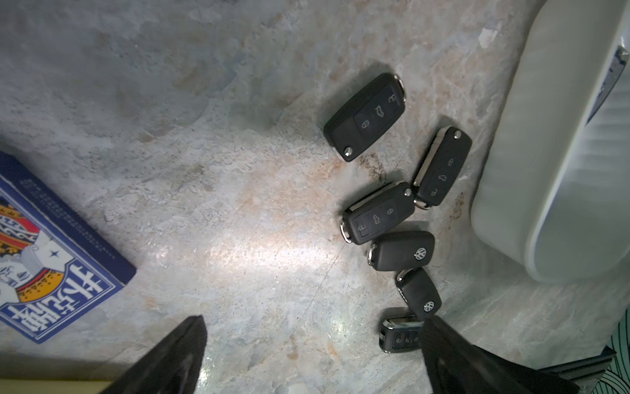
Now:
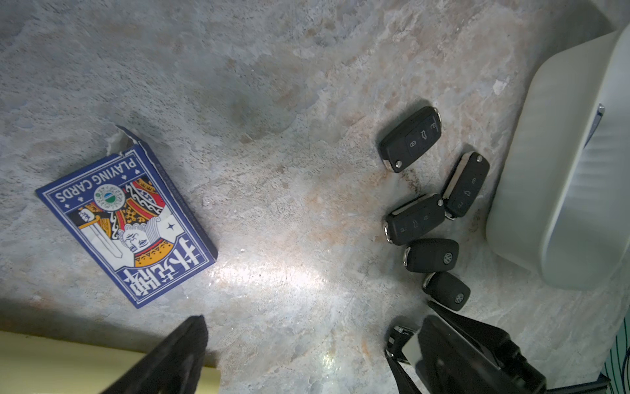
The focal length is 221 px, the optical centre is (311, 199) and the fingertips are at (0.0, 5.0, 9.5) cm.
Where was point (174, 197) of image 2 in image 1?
[50, 220]
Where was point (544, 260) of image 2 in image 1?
[531, 261]
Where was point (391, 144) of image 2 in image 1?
[337, 127]
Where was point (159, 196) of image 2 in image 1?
[28, 221]
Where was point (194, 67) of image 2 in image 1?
[51, 49]
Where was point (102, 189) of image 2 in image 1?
out of view
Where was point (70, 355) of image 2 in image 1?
out of view
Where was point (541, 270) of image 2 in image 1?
[529, 269]
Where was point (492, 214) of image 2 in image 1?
[477, 198]
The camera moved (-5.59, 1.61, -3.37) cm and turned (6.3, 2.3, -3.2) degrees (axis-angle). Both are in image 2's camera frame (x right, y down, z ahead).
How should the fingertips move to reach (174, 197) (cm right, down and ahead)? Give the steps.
Match in image 1: (50, 220)
Lens distortion: small
Corrected for the turn = (50, 220) rotated by (-6.3, -2.3, 3.2) degrees = (22, 231)
Shift in x = 22 - 174 = -152 px
Pixels from centre = 22 - 311 = -289 px
Depth = (focal length · move right - pixels from centre · move ahead) / shift = (221 · (-5.59) - (-289) · (-3.37)) / (-152) = (-1235.39 - 973.93) / (-152) = -2209.32 / (-152) = 14.5 cm
Right of the camera = (x - centre x) · depth / focal length = (174 - 311) · 14.5 / 221 = -9.0 cm
Down from the camera = (y - centre y) · depth / focal length = (197 - 199) · 14.5 / 221 = -0.1 cm
From the fingertips = (right, down, depth) - fingertips = (-9.0, -0.1, 14.5) - (0.0, 5.0, 9.5) = (-9.0, -5.1, 5.0) cm
If I closed now, would that point be between the fingertips? no
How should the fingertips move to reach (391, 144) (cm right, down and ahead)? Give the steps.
Match in image 1: (337, 127)
Lens distortion: small
Corrected for the turn = (337, 127) rotated by (-6.3, -2.3, 3.2) degrees = (331, 155)
Shift in x = 331 - 391 = -60 px
Pixels from centre = 331 - 311 = 20 px
Depth = (focal length · move right - pixels from centre · move ahead) / shift = (221 · (-5.59) - 20 · (-3.37)) / (-60) = (-1235.39 - (-67.4)) / (-60) = -1167.99 / (-60) = 19.5 cm
Right of the camera ≈ 7.1 cm
Down from the camera ≈ -4.6 cm
From the fingertips = (right, down, depth) - fingertips = (7.1, -4.6, 19.5) - (0.0, 5.0, 9.5) = (7.1, -9.6, 10.0) cm
If I closed now, would that point be between the fingertips? no
